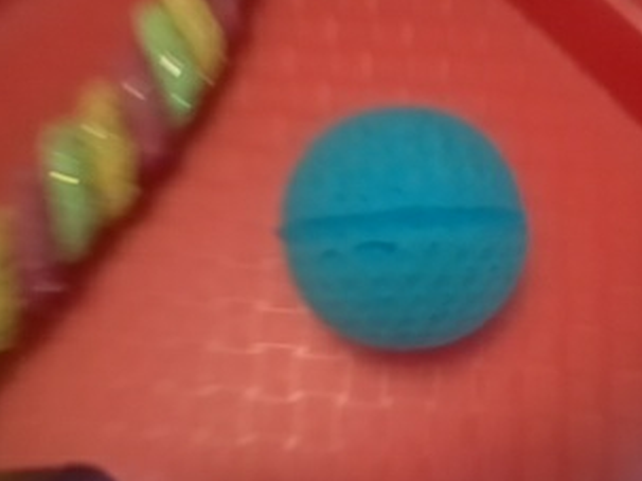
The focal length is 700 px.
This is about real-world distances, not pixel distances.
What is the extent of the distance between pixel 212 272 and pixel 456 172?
0.058 m

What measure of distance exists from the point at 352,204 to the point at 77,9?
0.311 ft

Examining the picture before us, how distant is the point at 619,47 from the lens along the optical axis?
0.441 ft

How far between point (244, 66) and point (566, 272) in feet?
0.262

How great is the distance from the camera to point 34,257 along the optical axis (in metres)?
0.128

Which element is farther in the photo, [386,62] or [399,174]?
[386,62]

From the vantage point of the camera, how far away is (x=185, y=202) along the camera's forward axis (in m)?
0.145

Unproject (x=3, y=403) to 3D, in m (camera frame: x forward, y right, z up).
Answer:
(0.136, -0.060, -0.031)

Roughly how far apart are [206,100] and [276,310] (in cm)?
4.8

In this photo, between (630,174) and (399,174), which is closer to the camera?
(399,174)

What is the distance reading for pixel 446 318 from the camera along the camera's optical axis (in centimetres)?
10.6

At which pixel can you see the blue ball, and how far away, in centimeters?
(403, 227), 10.0 centimeters

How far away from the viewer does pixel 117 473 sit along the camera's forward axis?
0.131 meters

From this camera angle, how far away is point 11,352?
0.456 feet

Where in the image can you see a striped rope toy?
(92,149)

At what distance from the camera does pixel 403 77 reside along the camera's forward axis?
149 millimetres

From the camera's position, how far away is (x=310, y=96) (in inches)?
5.89

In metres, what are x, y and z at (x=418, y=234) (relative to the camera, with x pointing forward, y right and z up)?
(0.099, 0.014, 0.001)

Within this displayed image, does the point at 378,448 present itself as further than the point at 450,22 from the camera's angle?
No
